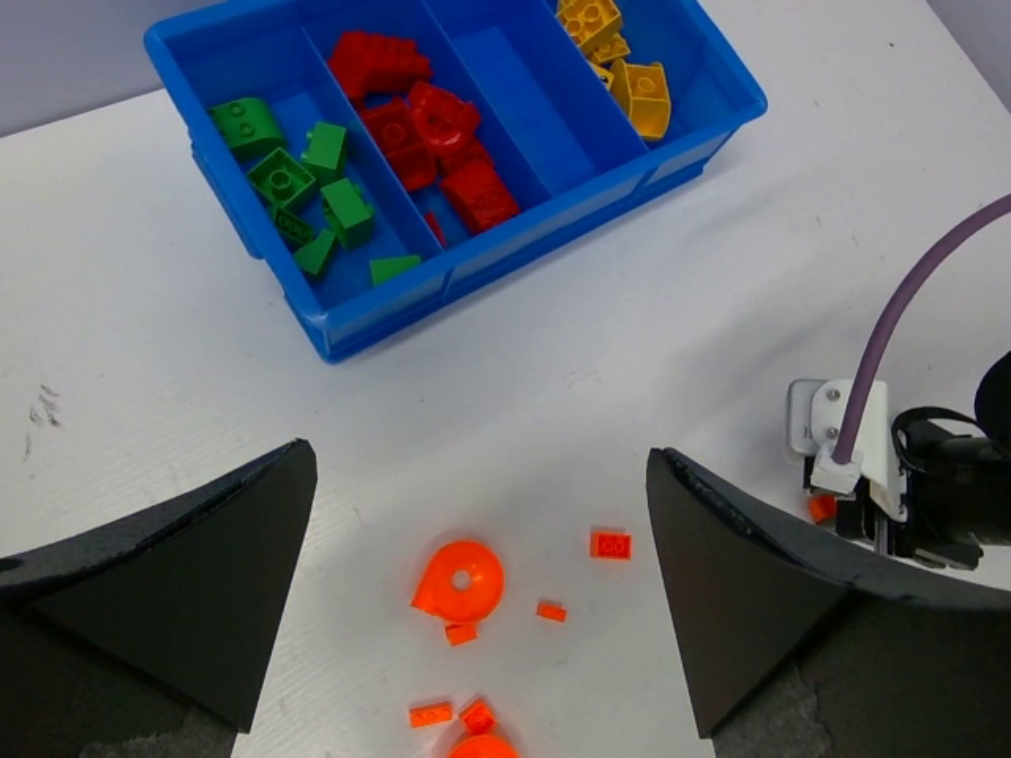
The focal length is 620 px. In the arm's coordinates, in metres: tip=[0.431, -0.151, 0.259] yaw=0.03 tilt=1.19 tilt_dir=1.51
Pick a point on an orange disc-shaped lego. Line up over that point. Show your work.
Orange disc-shaped lego: at (462, 585)
Spot straight below the gripper: (409, 527)
Gap right in the picture ≈ 0.033 m
Gap up in the picture ≈ -0.033 m
Picture right, in the arm's axes = (cos(yaw), sin(yaw)) = (cos(0.03), sin(0.03)) = (1.000, 0.030)
Picture up, in the arm's axes = (-sin(yaw), cos(yaw)) = (-0.030, 1.000)
Move = gap right × picture right + gap up × picture up = 0.033 × (1.000, 0.030) + (-0.033) × (-0.030, 1.000) = (0.034, -0.032) m
New position = tip + move = (0.431, -0.151) + (0.034, -0.032) = (0.465, -0.183) m
Length of the move = √(0.034² + (-0.032)²) = 0.047 m
Lined up already (within 0.02 m)? 0.047 ≥ 0.02, so no
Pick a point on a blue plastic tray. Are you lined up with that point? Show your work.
Blue plastic tray: at (574, 161)
Spot straight below the gripper: (409, 527)
Gap right in the picture ≈ 0.109 m
Gap up in the picture ≈ 0.274 m
Picture right, in the arm's axes = (cos(yaw), sin(yaw)) = (cos(0.03), sin(0.03)) = (1.000, 0.030)
Picture up, in the arm's axes = (-sin(yaw), cos(yaw)) = (-0.030, 1.000)
Move = gap right × picture right + gap up × picture up = 0.109 × (1.000, 0.030) + 0.274 × (-0.030, 1.000) = (0.101, 0.277) m
New position = tip + move = (0.431, -0.151) + (0.101, 0.277) = (0.532, 0.126) m
Length of the move = √(0.101² + 0.277²) = 0.295 m
Lined up (within 0.02 m)? 0.295 ≥ 0.02, so no
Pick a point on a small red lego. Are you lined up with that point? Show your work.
Small red lego: at (476, 190)
Spot straight below the gripper: (409, 527)
Gap right in the picture ≈ 0.029 m
Gap up in the picture ≈ 0.214 m
Picture right, in the arm's axes = (cos(yaw), sin(yaw)) = (cos(0.03), sin(0.03)) = (1.000, 0.030)
Picture up, in the arm's axes = (-sin(yaw), cos(yaw)) = (-0.030, 1.000)
Move = gap right × picture right + gap up × picture up = 0.029 × (1.000, 0.030) + 0.214 × (-0.030, 1.000) = (0.023, 0.215) m
New position = tip + move = (0.431, -0.151) + (0.023, 0.215) = (0.454, 0.064) m
Length of the move = √(0.023² + 0.215²) = 0.216 m
Lined up (within 0.02 m)? 0.216 ≥ 0.02, so no
